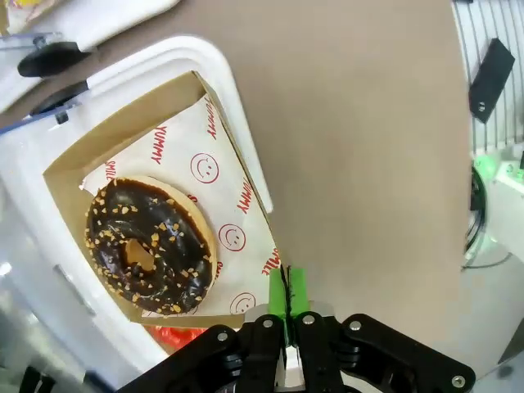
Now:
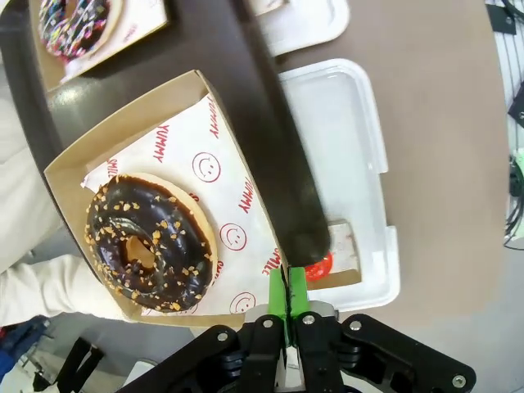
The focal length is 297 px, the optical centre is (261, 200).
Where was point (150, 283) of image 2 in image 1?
moved
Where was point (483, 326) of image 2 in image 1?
[438, 327]
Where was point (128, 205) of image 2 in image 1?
moved
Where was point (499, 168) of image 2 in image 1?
[454, 185]
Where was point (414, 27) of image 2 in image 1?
out of view
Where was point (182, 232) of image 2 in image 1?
moved
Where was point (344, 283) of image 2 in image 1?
hidden
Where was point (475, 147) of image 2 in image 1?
[417, 159]
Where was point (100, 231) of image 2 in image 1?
moved
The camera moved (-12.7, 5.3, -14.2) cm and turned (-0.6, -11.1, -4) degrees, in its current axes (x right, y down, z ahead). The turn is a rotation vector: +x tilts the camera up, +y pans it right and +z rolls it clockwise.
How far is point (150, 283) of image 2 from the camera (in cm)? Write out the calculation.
Match in image 1: it moved, so can't triangulate
Depth ≈ 15.7 cm
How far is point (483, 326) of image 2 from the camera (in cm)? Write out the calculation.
Match in image 1: (438, 327)
Lens distortion: too large to triangulate
Depth ≈ 147.5 cm
